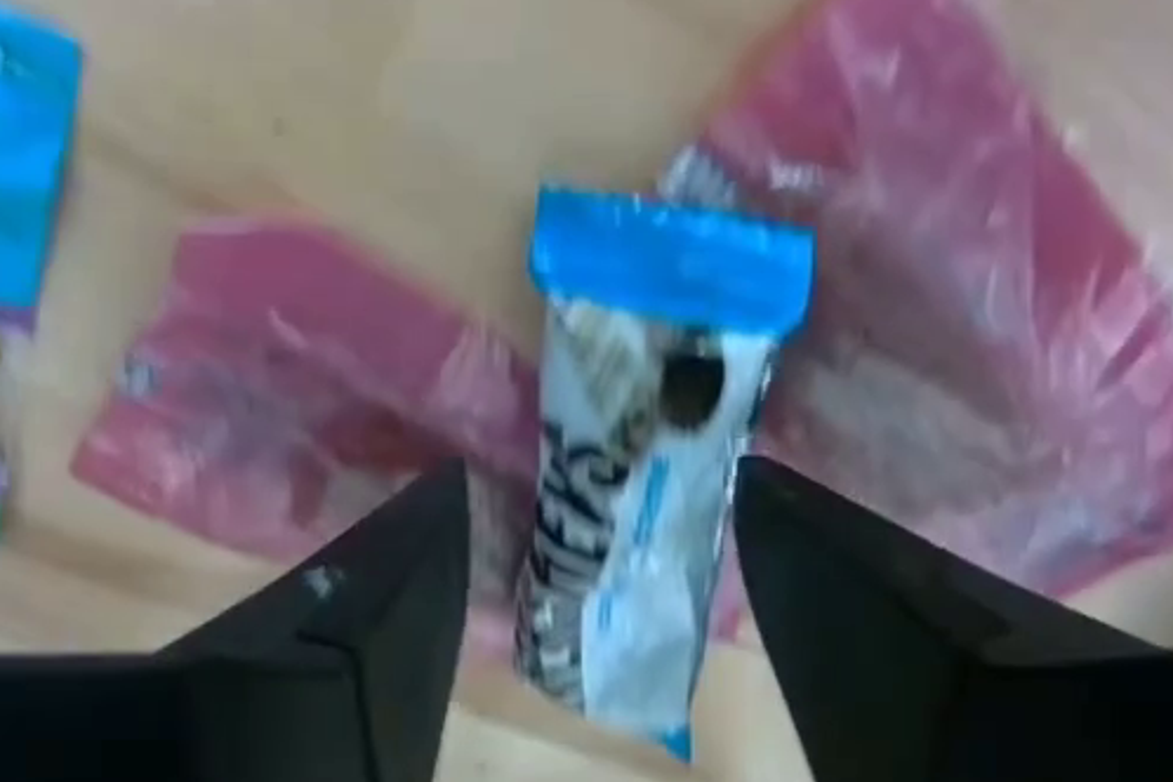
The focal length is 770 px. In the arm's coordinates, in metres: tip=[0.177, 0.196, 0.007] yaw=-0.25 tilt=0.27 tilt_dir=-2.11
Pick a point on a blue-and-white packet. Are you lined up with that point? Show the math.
Blue-and-white packet: at (660, 396)
Where the gripper would land: (625, 498)
Offset right in the image ~ 0.003 m
Offset up in the image ~ 0.022 m
Image right, in the arm's axes = (cos(yaw), sin(yaw)) = (cos(-0.25), sin(-0.25)) = (0.969, -0.247)
Image up, in the arm's axes = (-sin(yaw), cos(yaw)) = (0.247, 0.969)
Move = offset right * image right + offset up * image up = 0.003 * (0.969, -0.247) + 0.022 * (0.247, 0.969) = (0.008, 0.021) m
New position = tip + move = (0.177, 0.196) + (0.008, 0.021) = (0.185, 0.217) m
Length of the move = sqrt(0.008**2 + 0.021**2) = 0.022 m
Lined up (within 0.02 m)? 0.022 >= 0.02, so no
